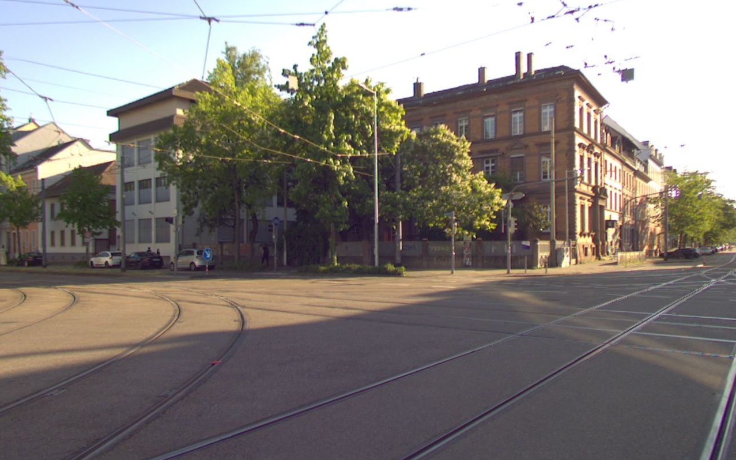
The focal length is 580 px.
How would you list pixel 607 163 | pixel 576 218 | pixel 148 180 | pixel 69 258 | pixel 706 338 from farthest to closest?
1. pixel 69 258
2. pixel 607 163
3. pixel 148 180
4. pixel 576 218
5. pixel 706 338

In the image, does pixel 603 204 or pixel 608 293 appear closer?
pixel 608 293

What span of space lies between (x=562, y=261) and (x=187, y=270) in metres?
27.0

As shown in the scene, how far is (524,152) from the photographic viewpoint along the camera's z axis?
50.5m

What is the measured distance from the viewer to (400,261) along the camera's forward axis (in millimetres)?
36721

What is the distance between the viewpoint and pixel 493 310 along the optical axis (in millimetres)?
13996

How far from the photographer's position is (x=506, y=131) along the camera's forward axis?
51.8 m

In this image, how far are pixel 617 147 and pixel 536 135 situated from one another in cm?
2272

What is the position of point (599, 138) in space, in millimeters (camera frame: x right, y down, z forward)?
(22517, -8613, 56581)

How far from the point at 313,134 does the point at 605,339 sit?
957 inches

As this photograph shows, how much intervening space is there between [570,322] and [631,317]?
5.14 ft

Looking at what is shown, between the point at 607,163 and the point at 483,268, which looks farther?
the point at 607,163

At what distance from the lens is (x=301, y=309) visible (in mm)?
14782

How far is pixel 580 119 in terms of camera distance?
166 ft

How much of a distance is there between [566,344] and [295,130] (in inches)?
986

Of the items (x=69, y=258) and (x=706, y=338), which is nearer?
(x=706, y=338)

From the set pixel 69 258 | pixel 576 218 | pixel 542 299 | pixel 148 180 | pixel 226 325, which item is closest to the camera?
pixel 226 325

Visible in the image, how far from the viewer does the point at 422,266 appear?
37.7m

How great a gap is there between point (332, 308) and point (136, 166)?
155 feet

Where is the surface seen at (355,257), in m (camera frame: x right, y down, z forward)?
(-0.81, 1.78, 38.03)

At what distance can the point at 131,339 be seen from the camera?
9808mm

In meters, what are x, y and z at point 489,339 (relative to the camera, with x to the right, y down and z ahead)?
(2.00, 1.76, 9.50)

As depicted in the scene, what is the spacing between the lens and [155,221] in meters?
53.8
